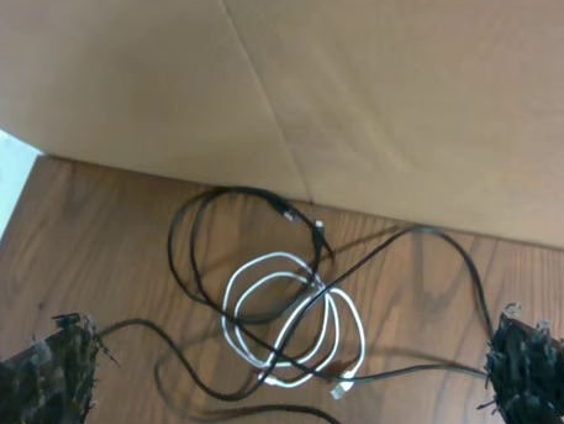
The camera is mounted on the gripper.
### Point to a cardboard wall. If it isn't there, say N/A.
[448, 105]

